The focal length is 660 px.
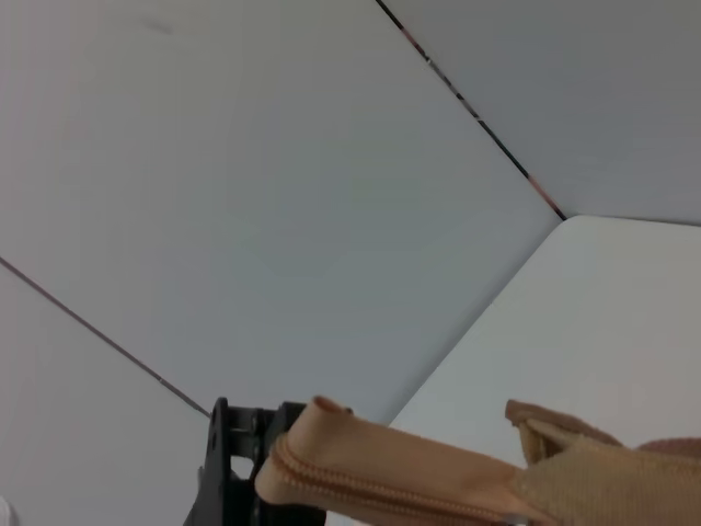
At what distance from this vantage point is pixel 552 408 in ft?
1.747

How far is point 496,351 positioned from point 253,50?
359 millimetres

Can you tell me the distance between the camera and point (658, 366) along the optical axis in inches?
19.07

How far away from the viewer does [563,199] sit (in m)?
0.694

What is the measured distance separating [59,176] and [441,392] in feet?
1.323

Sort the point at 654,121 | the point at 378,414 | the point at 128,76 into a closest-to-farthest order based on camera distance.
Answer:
the point at 654,121 → the point at 128,76 → the point at 378,414

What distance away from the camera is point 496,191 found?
0.697 m

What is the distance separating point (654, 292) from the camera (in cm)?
54.1

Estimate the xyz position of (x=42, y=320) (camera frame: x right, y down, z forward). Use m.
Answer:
(-0.270, 0.048, 0.572)

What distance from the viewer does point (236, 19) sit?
58.9 centimetres

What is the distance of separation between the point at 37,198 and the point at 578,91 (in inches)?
17.73

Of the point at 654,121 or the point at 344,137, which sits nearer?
the point at 654,121

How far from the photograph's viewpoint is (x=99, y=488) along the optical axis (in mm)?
608

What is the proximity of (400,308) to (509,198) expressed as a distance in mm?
165

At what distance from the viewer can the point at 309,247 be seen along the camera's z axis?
25.23 inches

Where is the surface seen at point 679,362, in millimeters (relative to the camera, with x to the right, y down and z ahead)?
(227, 69, 473)
